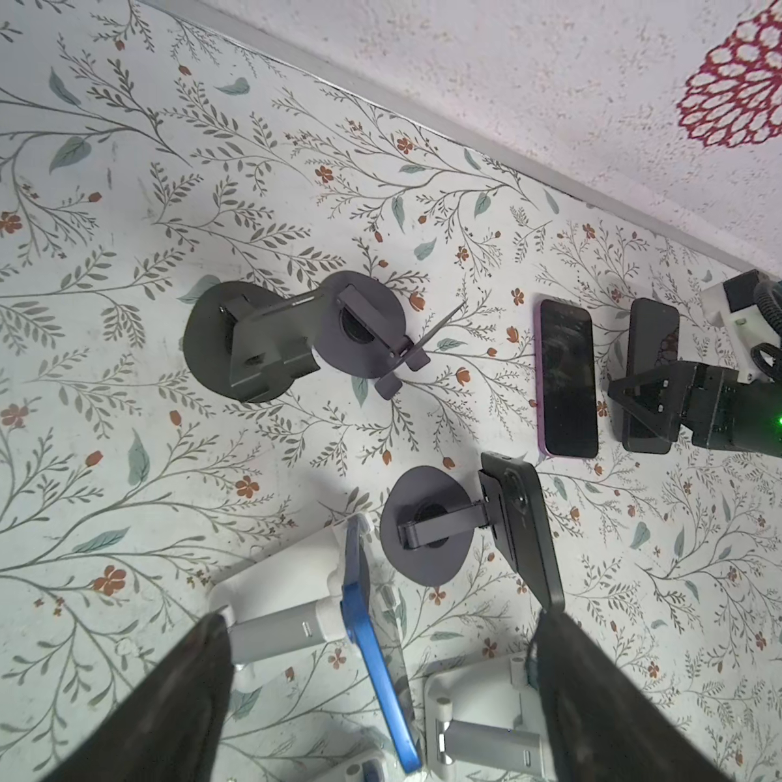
How far left/right must the TCP travel to sit in line with the phone stand near (485, 709) in centimetres? Answer: For the phone stand near (485, 709): 7.5 cm right.
vertical offset of the phone stand near (485, 709) from the tool axis in the end effector's frame in centimetres? Answer: Around 26.3 cm down, I think.
Need depth of the phone stand near (485, 709) from the camera. Measure in centimetres. Answer: 32.9 cm from the camera.
